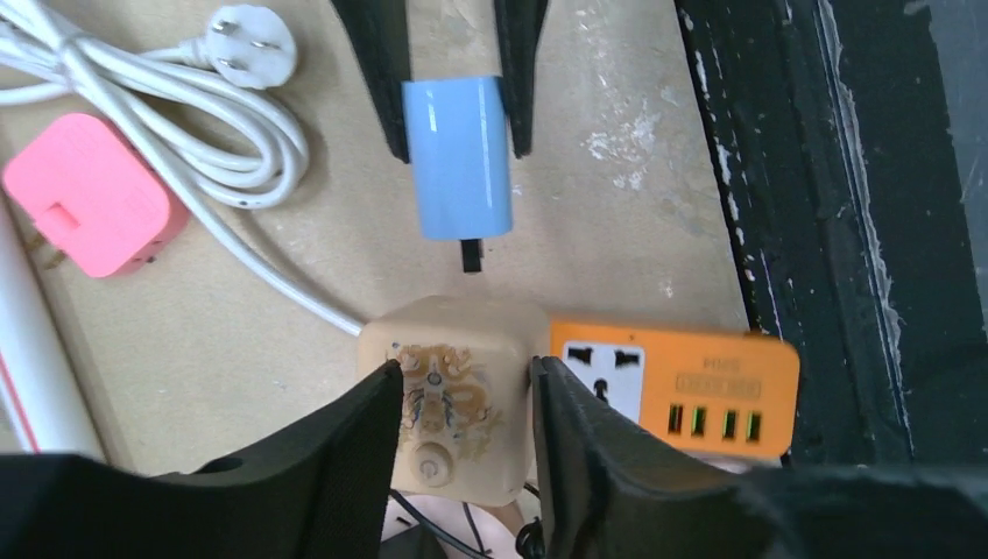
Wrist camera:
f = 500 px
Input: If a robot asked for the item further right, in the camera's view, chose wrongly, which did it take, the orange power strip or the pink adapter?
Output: the pink adapter
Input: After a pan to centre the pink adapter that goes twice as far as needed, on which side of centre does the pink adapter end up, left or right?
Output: right
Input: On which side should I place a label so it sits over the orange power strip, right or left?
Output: right
